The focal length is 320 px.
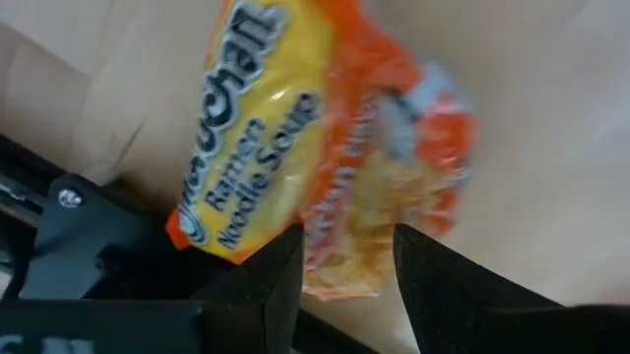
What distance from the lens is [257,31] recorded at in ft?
0.300

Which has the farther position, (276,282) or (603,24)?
(603,24)

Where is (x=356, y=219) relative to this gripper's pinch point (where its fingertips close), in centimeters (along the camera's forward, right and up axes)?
(0.9, 0.4, 0.4)

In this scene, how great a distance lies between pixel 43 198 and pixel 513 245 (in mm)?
245

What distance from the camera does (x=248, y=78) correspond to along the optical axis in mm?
98

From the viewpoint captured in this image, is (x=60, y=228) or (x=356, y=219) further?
(x=60, y=228)

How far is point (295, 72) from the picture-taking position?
95mm

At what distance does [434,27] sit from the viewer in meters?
0.119

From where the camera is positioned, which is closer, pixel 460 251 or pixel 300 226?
pixel 300 226

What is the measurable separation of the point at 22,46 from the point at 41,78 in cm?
1.4

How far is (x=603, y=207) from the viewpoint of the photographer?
0.479 ft

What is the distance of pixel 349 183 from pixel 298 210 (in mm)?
22

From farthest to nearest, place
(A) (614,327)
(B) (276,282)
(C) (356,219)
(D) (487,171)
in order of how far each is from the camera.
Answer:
(D) (487,171)
(C) (356,219)
(B) (276,282)
(A) (614,327)

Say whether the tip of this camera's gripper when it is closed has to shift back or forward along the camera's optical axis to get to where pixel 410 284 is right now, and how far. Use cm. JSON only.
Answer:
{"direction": "back", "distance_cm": 2.0}

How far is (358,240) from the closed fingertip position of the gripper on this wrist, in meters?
0.014

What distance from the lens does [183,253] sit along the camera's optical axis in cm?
15.8

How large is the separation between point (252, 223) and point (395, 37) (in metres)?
0.091

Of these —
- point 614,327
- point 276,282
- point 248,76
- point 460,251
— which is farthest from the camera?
point 460,251

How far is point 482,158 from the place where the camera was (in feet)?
0.463

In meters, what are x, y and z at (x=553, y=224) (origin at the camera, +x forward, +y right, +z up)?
(0.153, 0.114, -0.022)

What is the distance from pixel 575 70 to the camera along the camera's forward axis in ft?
0.396

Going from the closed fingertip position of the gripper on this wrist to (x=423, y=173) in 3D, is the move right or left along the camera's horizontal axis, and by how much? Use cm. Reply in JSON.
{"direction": "right", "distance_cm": 2.7}

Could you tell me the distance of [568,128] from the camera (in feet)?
0.430

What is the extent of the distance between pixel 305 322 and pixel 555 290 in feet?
0.472

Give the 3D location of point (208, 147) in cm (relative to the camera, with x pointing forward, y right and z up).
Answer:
(11.3, -3.9, 1.2)

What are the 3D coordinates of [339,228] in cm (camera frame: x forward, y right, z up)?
(11.9, 0.8, -1.8)

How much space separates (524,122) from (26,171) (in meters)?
0.243
